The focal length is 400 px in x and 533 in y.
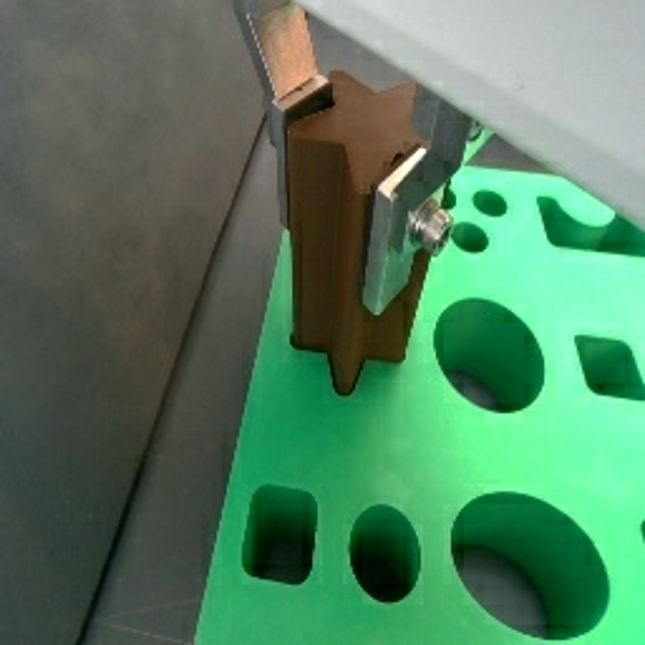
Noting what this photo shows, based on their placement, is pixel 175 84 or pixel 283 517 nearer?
pixel 283 517

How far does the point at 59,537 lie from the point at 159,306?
11.0 cm

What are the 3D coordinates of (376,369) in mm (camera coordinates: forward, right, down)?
(188, 29, 16)

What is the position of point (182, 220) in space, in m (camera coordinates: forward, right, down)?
(0.279, -0.094, -0.056)

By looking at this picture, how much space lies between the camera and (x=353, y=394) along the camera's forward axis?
18.2cm

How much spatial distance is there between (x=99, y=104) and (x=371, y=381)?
21.7cm

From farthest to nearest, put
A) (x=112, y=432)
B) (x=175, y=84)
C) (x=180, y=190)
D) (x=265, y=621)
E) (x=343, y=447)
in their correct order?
(x=175, y=84)
(x=180, y=190)
(x=112, y=432)
(x=343, y=447)
(x=265, y=621)

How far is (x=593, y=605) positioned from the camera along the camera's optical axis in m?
0.148

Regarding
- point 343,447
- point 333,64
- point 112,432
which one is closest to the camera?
point 343,447

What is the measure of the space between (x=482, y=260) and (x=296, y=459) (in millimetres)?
137

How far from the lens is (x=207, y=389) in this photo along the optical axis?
0.798 feet

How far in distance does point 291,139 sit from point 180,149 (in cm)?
19.6

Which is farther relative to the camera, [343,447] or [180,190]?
[180,190]

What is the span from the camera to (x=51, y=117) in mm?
225

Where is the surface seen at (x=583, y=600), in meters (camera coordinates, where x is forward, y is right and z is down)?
(0.155, 0.106, 0.082)

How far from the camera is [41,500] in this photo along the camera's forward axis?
0.177m

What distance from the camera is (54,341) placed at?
197 millimetres

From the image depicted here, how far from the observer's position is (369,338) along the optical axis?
176 mm

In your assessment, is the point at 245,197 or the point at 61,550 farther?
the point at 245,197

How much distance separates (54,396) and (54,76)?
0.477ft

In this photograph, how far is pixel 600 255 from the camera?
0.225 m

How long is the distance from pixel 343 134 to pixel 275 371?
0.091 m

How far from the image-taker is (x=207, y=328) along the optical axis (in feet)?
0.874
